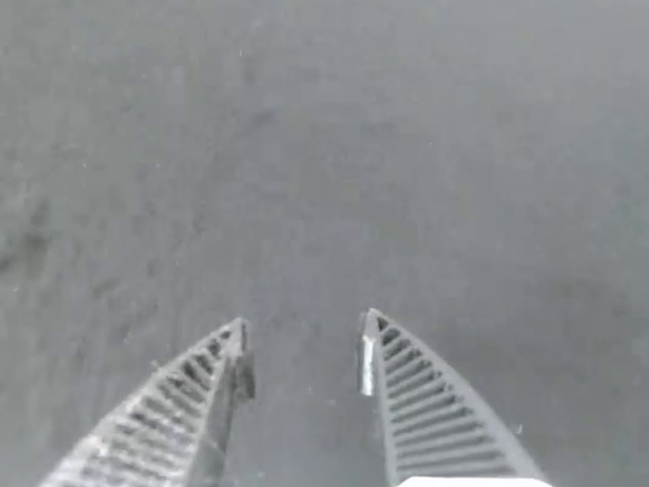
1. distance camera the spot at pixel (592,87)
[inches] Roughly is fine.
Somewhere near 10 in.
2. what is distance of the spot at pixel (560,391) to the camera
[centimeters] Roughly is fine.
19 cm from the camera.
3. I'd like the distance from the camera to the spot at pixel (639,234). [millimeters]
That's 223 mm.
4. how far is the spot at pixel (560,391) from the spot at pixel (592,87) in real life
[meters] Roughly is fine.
Roughly 0.15 m in a straight line.
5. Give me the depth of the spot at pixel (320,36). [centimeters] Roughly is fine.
About 26 cm.
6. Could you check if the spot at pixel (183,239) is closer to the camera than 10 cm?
Nope
